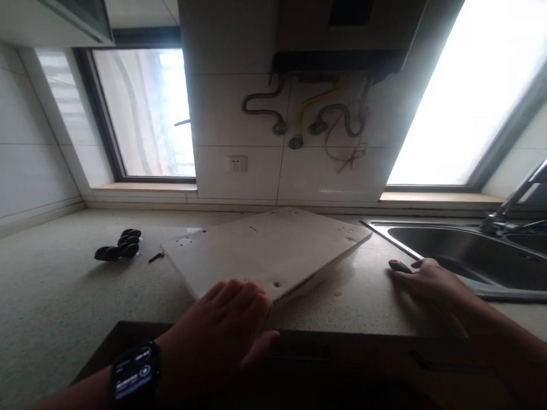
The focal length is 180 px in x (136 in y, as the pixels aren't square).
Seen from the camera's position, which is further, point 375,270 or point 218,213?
point 218,213

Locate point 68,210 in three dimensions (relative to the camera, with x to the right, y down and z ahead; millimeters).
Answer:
(-934, 37, 656)

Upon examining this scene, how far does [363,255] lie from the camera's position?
0.573 metres

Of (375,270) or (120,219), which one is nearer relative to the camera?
(375,270)

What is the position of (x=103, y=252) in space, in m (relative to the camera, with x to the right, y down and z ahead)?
(-0.435, 0.163, 0.386)

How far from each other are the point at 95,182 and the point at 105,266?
2.316 feet

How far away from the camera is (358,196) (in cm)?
87.2

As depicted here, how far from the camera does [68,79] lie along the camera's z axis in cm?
58.8

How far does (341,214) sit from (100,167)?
4.127 ft

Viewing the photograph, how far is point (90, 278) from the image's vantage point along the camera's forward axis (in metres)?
0.350

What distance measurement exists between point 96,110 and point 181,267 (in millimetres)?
1065

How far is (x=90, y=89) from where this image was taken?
0.632 meters

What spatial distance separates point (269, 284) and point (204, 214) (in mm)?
597

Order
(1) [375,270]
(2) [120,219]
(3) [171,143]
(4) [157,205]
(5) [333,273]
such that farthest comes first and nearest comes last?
(3) [171,143]
(4) [157,205]
(2) [120,219]
(1) [375,270]
(5) [333,273]

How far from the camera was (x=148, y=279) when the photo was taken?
36.9cm

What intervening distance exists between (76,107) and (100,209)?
0.638 m

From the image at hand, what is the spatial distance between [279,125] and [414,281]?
26.30 inches

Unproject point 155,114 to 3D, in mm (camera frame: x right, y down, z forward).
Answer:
(-872, -899, 1165)

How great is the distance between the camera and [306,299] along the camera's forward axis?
37.5 centimetres

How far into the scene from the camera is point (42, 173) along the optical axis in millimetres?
568

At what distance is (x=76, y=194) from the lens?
0.705 metres

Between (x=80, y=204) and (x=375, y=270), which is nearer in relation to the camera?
(x=375, y=270)

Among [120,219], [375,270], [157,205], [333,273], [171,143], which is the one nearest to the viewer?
[333,273]
